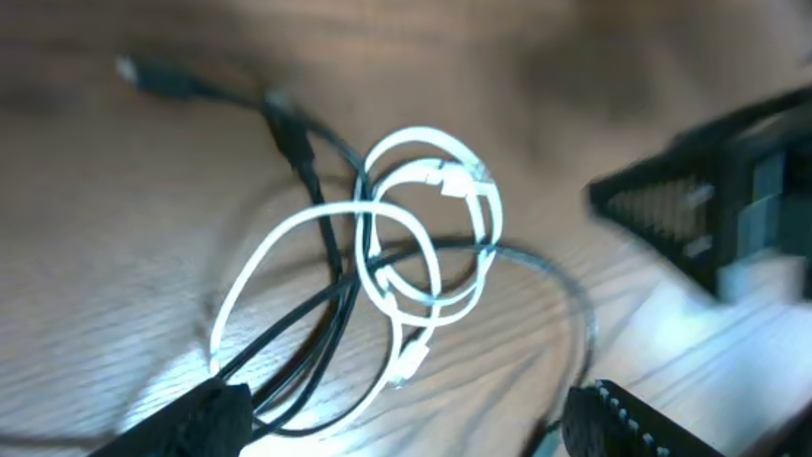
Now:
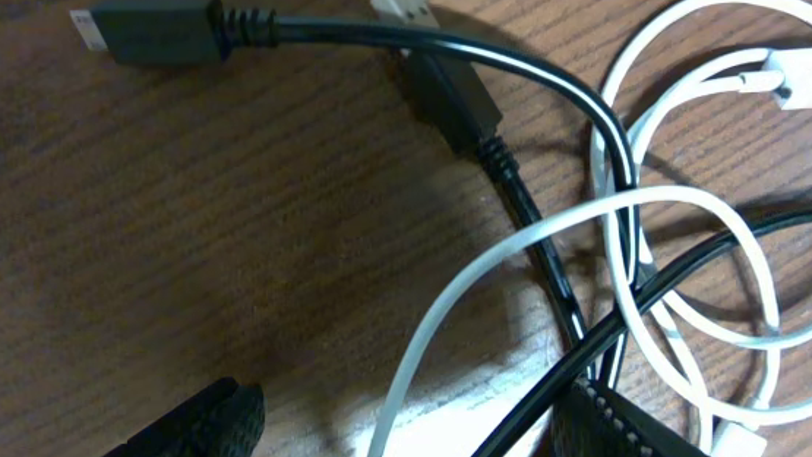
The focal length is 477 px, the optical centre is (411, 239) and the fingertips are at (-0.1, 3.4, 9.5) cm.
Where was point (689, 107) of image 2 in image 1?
[403, 185]
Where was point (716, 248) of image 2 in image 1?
[413, 252]
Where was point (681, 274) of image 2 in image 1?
[390, 256]
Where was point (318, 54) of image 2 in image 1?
[235, 111]
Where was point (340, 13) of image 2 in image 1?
[250, 96]
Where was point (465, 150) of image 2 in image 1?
[296, 167]
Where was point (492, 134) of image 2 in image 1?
[309, 162]
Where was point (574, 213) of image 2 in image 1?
[342, 205]
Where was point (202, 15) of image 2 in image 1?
[188, 77]
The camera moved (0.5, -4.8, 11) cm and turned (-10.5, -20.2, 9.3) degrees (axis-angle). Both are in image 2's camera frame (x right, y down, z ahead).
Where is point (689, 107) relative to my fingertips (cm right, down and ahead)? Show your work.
Same point in image 1: (403, 185)
Lens distortion: small
Without the rotation = (403, 185) rotated by (10.5, 20.2, -9.3) degrees = (563, 75)
Parallax in x = 563 - 689 = -126 px
Pixels from centre = 563 - 411 = 152 px
Depth = (focal length * move right - pixels from centre * move ahead) / parallax = (477 * 0.5 - 152 * 11) / (-126) = (238.5 - 1672) / (-126) = -1433.5 / (-126) = 11.4 cm
Right of the camera = (x - centre x) * depth / focal length = (689 - 411) * 11.4 / 477 = 6.6 cm
Down from the camera = (y - centre y) * depth / focal length = (107 - 239) * 11.4 / 477 = -3.2 cm
From the fingertips = (right, down, depth) - fingertips = (6.6, -3.2, 11.4) - (-0.1, 3.4, 9.5) = (6.7, -6.6, 1.9) cm
Between the fingers? no
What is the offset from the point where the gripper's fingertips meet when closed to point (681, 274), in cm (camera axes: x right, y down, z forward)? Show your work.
Same point in image 1: (390, 256)
Lens distortion: small
Without the rotation = (390, 256) rotated by (10.5, 20.2, -9.3) degrees = (559, 155)
Parallax in x = 559 - 681 = -122 px
Pixels from centre = 559 - 411 = 148 px
Depth = (focal length * move right - pixels from centre * move ahead) / parallax = (477 * 0.5 - 148 * 11) / (-122) = (238.5 - 1628) / (-122) = -1389.5 / (-122) = 11.4 cm
Right of the camera = (x - centre x) * depth / focal length = (681 - 411) * 11.4 / 477 = 6.5 cm
Down from the camera = (y - centre y) * depth / focal length = (274 - 239) * 11.4 / 477 = 0.8 cm
From the fingertips = (right, down, depth) - fingertips = (6.5, 0.8, 11.4) - (-0.1, 3.4, 9.5) = (6.6, -2.6, 1.9) cm
Between the fingers? no
